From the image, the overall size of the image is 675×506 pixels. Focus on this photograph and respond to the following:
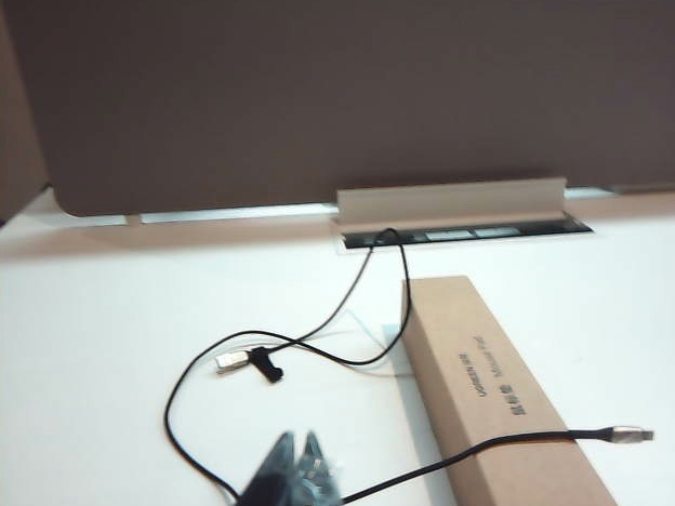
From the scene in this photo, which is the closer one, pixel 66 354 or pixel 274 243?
pixel 66 354

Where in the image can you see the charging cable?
(316, 344)

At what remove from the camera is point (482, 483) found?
28.1 cm

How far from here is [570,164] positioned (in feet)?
2.70

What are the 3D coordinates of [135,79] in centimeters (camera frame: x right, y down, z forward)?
(-27.4, -23.6, 67.8)

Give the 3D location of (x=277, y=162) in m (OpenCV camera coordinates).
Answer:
(-0.093, -0.140, 0.761)

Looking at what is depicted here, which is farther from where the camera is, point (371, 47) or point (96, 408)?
point (371, 47)

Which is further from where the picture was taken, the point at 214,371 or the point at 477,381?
the point at 214,371

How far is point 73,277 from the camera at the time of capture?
0.64 metres

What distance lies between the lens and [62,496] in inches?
13.72

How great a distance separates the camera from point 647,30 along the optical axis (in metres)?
0.71

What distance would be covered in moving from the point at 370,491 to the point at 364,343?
172 mm

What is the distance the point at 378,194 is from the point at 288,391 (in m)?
0.41

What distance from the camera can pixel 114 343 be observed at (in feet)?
1.67

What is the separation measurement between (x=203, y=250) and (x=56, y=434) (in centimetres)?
34.2

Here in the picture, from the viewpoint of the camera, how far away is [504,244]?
0.71 m

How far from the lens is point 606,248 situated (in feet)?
2.26

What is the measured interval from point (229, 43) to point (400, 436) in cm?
54.3
